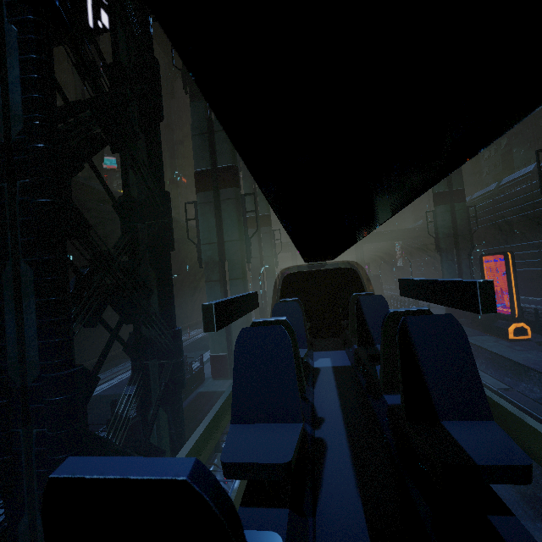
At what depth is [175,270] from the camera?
33.1 meters

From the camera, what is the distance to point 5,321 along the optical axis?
10.9 feet

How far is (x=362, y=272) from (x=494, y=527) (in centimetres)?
5965

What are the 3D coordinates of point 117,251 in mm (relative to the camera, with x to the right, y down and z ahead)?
(-3082, -382, 5434)

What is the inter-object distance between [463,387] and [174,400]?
18.1ft

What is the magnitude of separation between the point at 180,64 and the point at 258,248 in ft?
130

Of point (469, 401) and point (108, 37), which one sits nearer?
point (469, 401)

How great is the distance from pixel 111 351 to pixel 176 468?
83.1ft

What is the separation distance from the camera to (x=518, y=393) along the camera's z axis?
9.78 metres

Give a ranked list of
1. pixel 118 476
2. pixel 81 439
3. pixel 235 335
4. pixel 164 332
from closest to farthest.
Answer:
pixel 118 476, pixel 81 439, pixel 164 332, pixel 235 335

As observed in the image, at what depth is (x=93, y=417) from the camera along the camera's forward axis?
10219mm

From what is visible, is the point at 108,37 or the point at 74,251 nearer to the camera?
the point at 74,251

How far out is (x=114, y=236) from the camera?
2300 cm

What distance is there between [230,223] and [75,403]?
10516mm

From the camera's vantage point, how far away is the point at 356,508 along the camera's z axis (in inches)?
67.9

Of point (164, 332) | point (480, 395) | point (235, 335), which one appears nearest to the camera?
point (480, 395)

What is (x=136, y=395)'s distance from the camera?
557 cm

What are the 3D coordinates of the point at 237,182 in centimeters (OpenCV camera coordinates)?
(-162, -429, 1313)

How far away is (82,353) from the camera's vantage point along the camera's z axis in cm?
1902

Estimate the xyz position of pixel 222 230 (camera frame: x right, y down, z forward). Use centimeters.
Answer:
(-235, -194, 1310)

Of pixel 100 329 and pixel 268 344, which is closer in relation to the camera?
pixel 268 344

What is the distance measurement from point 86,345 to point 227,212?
49.8 feet

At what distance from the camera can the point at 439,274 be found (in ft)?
159
